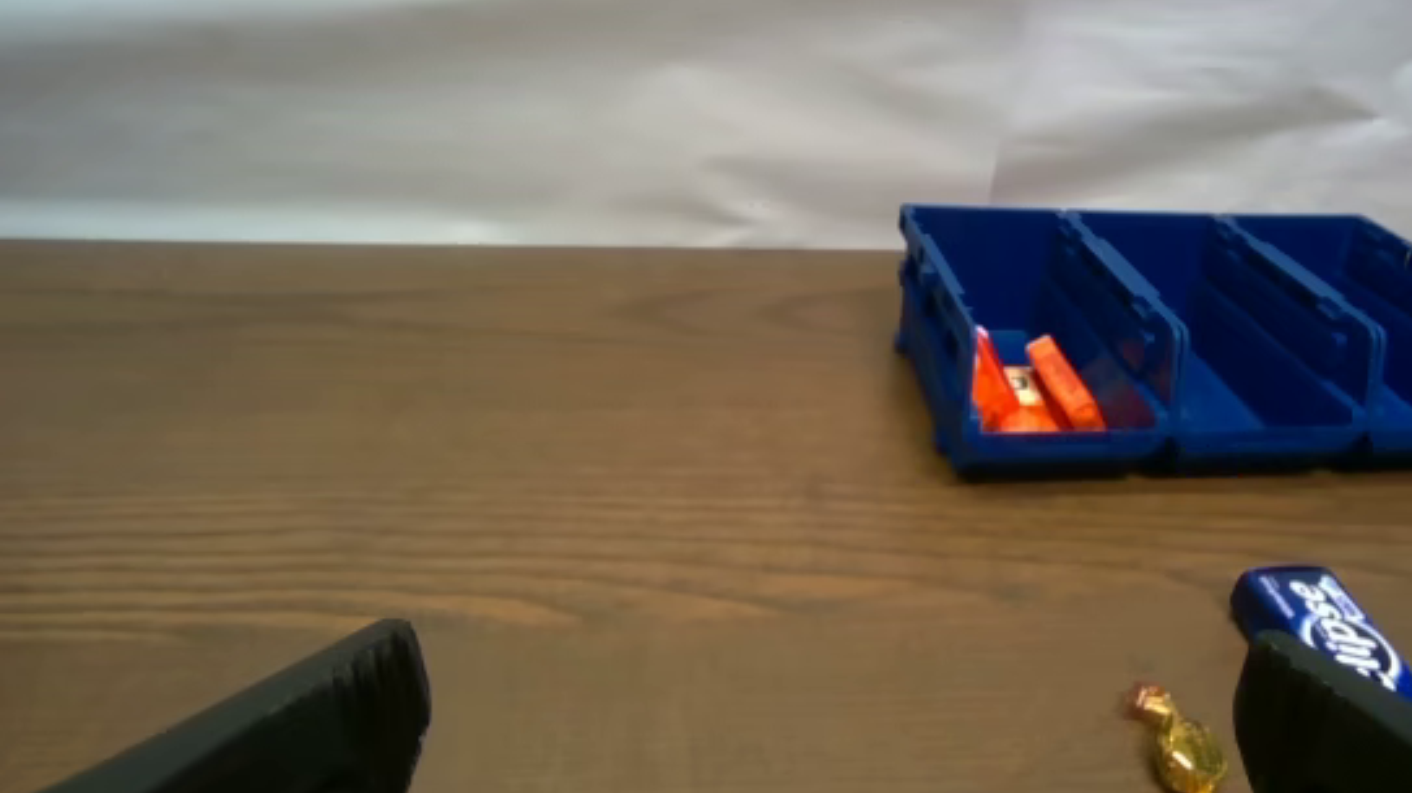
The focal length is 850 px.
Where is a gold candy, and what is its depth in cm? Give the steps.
Position in the image: (1187, 747)
Endpoints: (1158, 776), (1217, 748)
Span in the image = √((1217 − 1158)² + (776 − 748)²) = 65 px
Actual span ≈ 2.2 cm
Distance = focal length × actual span / span in the image = 850 × 2.2 / 65 = 28.8 cm
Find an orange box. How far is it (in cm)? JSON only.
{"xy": [1067, 391], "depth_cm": 42.0}
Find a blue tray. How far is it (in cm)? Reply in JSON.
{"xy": [1275, 339], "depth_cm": 45.1}
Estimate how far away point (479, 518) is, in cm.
36.4
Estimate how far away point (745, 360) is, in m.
0.491
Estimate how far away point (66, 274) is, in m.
0.531
